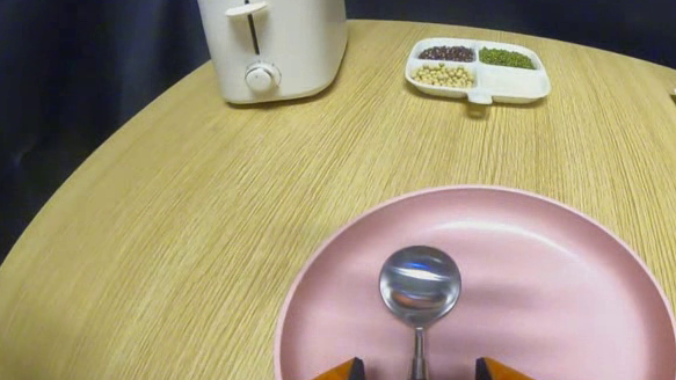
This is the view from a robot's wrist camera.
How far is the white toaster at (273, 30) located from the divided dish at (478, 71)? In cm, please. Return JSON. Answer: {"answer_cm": 22.5}
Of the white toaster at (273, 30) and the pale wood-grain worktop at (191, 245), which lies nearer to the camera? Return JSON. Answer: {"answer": "pale wood-grain worktop"}
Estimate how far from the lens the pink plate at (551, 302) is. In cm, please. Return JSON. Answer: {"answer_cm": 17.9}
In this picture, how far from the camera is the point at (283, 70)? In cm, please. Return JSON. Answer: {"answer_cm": 36.3}
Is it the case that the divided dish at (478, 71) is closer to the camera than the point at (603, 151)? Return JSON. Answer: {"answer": false}
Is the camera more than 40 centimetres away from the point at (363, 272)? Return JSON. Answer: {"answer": false}
